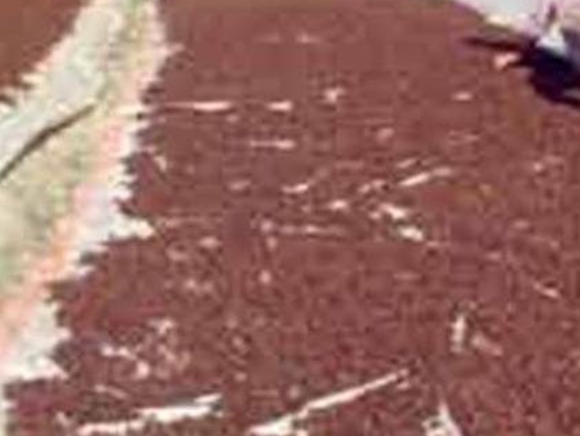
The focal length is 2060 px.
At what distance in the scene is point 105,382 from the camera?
5396 mm

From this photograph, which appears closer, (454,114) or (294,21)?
(454,114)

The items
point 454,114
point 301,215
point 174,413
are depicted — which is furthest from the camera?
point 454,114

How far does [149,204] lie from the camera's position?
7876 millimetres

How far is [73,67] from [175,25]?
411 centimetres

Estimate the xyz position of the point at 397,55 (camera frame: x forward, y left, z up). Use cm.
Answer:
(1226, -64, 97)

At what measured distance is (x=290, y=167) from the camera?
333 inches

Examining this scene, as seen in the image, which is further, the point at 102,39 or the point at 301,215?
the point at 102,39

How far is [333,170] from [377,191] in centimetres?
50

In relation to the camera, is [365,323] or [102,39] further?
[102,39]

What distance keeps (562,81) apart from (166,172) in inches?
116

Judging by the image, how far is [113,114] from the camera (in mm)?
10512

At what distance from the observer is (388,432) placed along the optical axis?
4.88m

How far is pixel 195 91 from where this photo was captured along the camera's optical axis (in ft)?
36.6

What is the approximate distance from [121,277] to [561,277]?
1.40 meters

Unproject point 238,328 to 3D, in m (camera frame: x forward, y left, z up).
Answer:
(5.85, 0.15, -0.31)

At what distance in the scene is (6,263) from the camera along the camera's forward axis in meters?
6.84

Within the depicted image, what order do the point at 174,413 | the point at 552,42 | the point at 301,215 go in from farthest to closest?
the point at 552,42 → the point at 301,215 → the point at 174,413

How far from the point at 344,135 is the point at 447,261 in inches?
105

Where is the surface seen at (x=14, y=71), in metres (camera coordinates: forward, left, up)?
(11.09, 1.48, 0.79)

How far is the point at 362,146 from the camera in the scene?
889cm

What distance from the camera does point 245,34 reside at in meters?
14.2

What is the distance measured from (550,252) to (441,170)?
5.41 feet
